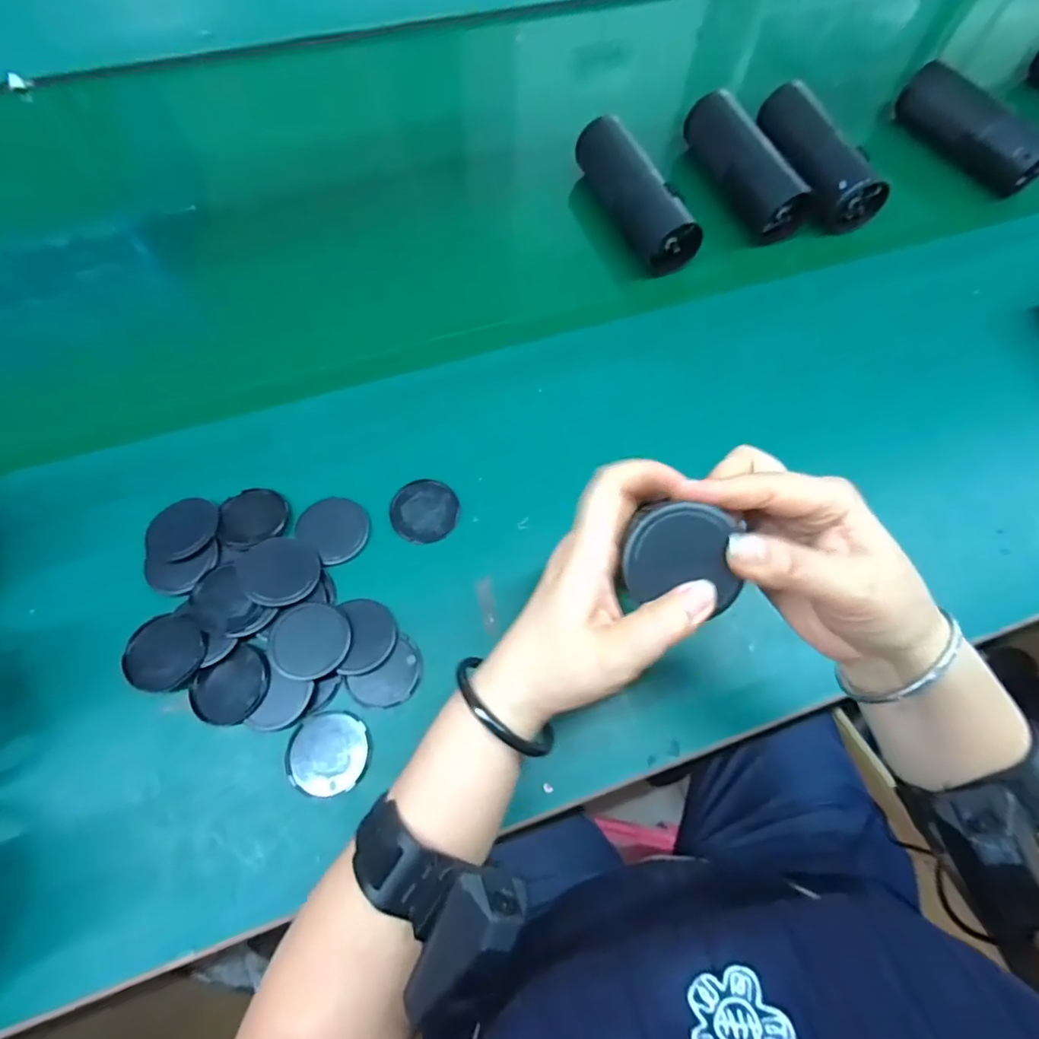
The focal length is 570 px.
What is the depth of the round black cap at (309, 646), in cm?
36.7
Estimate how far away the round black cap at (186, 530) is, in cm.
40.5
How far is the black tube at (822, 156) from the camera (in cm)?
56.7
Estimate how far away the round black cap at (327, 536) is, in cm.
41.1
